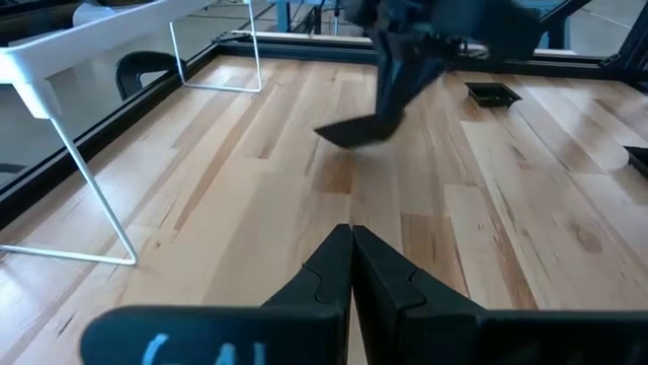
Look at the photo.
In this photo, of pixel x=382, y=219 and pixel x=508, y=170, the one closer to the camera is pixel x=382, y=219.
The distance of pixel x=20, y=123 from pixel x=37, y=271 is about 292.3 centimetres.
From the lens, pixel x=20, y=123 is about 232.3 centimetres away.
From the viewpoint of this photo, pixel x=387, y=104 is 28.5 centimetres away.
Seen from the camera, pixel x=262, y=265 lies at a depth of 24.6 centimetres.
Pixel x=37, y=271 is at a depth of 23.4 centimetres.
